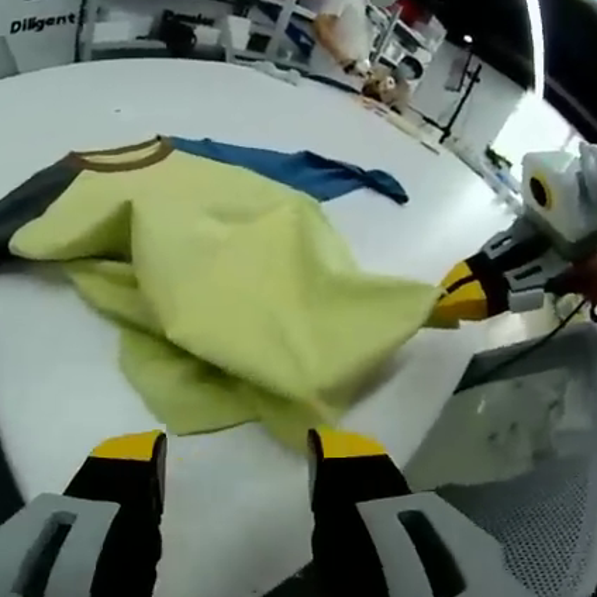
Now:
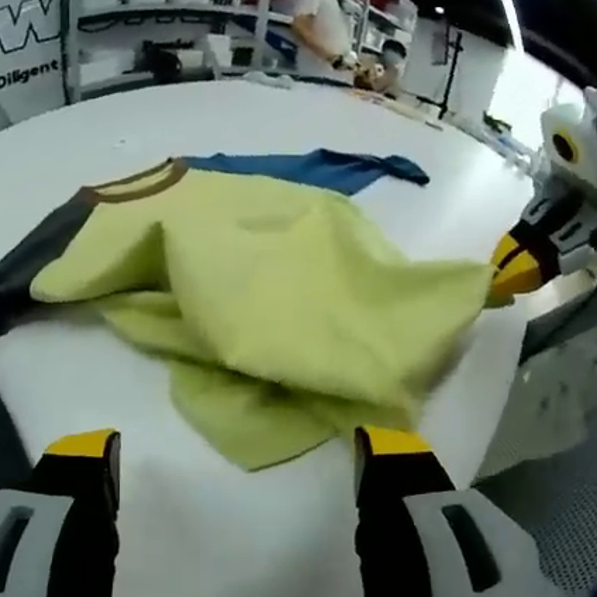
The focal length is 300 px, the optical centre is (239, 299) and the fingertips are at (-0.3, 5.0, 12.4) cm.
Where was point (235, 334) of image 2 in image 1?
[177, 312]
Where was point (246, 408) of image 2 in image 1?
[183, 381]
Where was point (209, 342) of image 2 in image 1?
[157, 316]
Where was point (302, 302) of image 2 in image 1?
[249, 293]
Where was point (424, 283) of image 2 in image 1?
[371, 294]
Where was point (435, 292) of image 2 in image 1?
[380, 304]
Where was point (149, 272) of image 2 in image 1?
[119, 243]
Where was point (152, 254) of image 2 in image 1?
[124, 227]
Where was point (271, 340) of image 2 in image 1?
[213, 323]
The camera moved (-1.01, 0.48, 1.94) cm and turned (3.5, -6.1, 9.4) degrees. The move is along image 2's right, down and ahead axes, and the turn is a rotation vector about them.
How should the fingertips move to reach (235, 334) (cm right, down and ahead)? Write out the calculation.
Same point in image 1: (177, 312)
Lens distortion: too large to triangulate
Estimated depth ≈ 15.8 cm
Right of the camera = (x − centre x) × depth ÷ focal length = (235 − 239) × 15.8 ÷ 300 = -0.2 cm
Down from the camera = (y − centre y) × depth ÷ focal length = (334 − 299) × 15.8 ÷ 300 = 1.8 cm
From the fingertips = (right, down, depth) − fingertips = (-0.2, 1.8, 15.8) − (-0.3, 5.0, 12.4) = (0.1, -3.2, 3.4) cm
Is that point where the fingertips would close? no
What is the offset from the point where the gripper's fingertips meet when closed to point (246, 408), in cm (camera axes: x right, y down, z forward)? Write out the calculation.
Same point in image 1: (183, 381)
Lens distortion: too large to triangulate
Estimated depth ≈ 15.8 cm
Right of the camera ≈ 0.4 cm
Down from the camera ≈ 6.0 cm
From the fingertips = (right, down, depth) − fingertips = (0.4, 6.0, 15.8) − (-0.3, 5.0, 12.4) = (0.7, 1.0, 3.4) cm
Is that point where the fingertips would close? no
